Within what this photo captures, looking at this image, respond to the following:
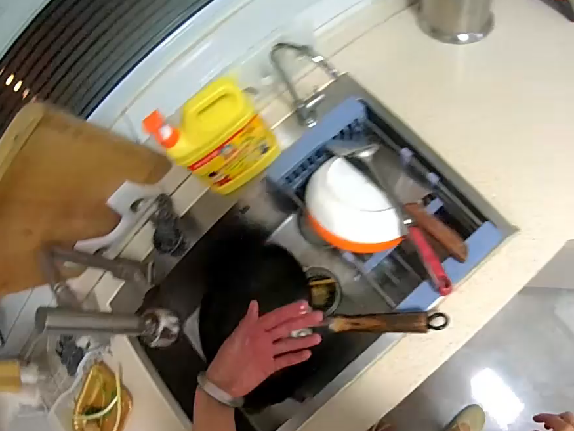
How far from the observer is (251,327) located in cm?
47.6

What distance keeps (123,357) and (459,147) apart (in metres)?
0.755

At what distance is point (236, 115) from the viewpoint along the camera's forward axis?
0.597m

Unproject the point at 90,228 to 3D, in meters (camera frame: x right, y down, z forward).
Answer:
(-0.356, 0.008, 0.664)

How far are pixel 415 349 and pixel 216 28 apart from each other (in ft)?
2.253

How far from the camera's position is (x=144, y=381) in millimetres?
702

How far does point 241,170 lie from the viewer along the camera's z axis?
2.319ft

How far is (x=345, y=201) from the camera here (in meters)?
0.643

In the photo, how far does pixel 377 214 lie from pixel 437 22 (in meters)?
0.433

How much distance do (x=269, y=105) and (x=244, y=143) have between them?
16.0cm

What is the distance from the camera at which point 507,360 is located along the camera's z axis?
3.875 ft

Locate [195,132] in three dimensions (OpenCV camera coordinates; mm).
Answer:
(-140, -125, 588)

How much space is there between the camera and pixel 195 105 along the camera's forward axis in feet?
1.894

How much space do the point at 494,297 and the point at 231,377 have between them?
411 millimetres

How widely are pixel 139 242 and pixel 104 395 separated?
324 mm

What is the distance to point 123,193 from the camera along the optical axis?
0.628 metres

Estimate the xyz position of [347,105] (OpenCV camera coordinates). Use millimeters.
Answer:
(105, -210, 749)

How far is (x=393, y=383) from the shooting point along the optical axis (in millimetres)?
572
